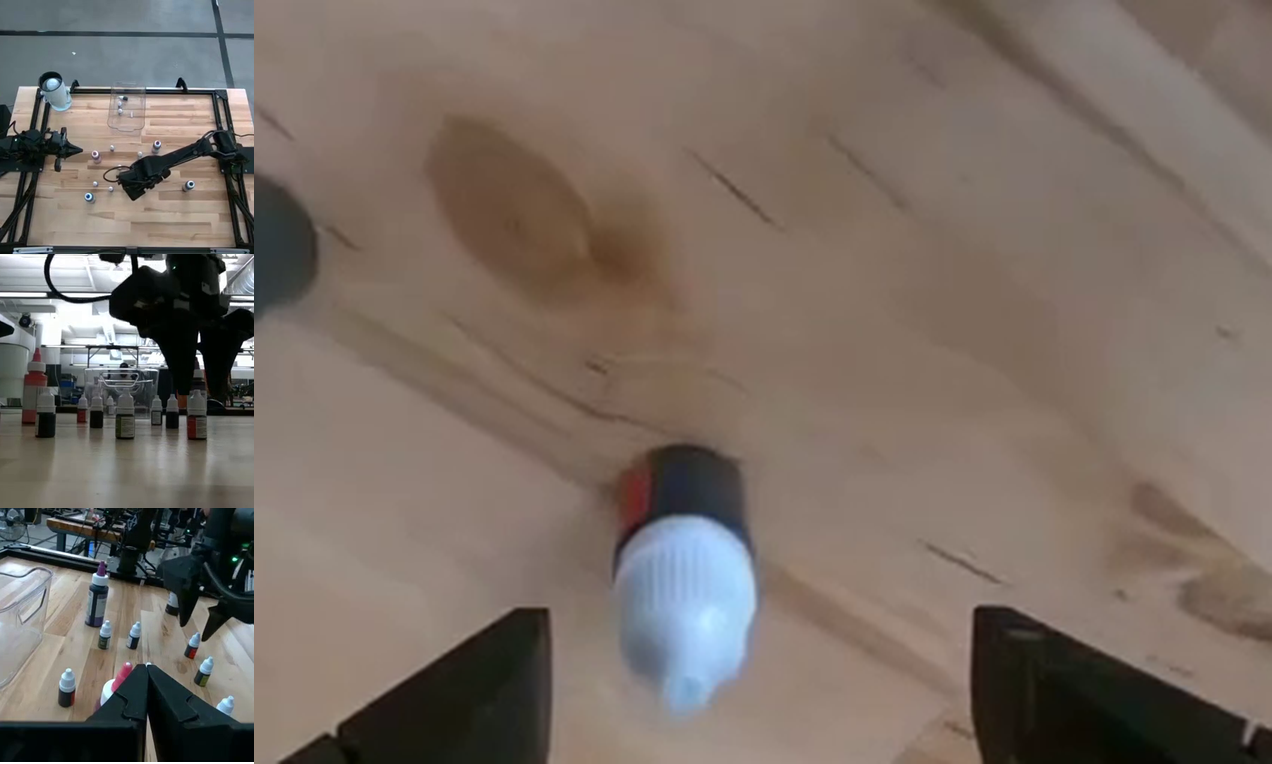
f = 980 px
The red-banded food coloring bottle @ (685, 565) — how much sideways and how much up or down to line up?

left by 0.9 cm, up by 0.5 cm

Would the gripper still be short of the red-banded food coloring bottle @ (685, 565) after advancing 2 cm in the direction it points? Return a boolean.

false

